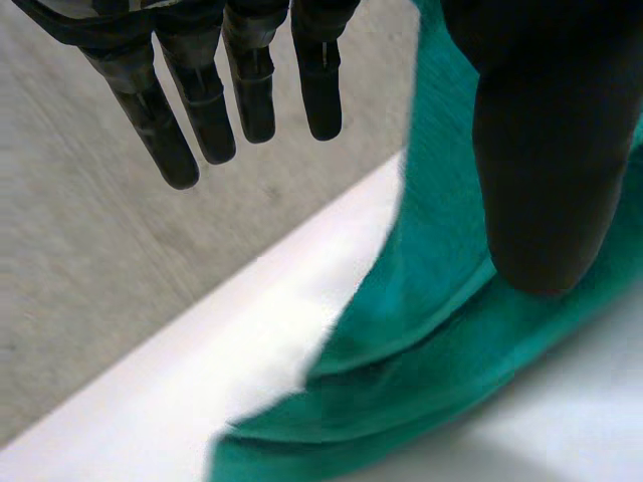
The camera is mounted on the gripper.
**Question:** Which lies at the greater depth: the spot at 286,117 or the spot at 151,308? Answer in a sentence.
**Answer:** Given the spot at 286,117 and the spot at 151,308, the farther one from the lens is the spot at 286,117.

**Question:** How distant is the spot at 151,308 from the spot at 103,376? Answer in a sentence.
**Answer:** The segment joining the spot at 103,376 and the spot at 151,308 has a length of 10.7 centimeters.

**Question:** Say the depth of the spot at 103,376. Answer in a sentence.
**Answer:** In camera coordinates, the spot at 103,376 has a depth of 53.6 centimeters.

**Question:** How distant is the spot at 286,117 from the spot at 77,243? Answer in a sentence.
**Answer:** The direct distance between the spot at 77,243 and the spot at 286,117 works out to 38.3 centimeters.

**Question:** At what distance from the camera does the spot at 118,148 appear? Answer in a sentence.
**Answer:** The spot at 118,148 lies at roughly 55.4 centimeters from the camera.

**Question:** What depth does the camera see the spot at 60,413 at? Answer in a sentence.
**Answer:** The estimated depth of the spot at 60,413 from the camera is 49.4 centimeters.

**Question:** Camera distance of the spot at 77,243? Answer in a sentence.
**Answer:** The estimated depth of the spot at 77,243 from the camera is 53.1 centimeters.

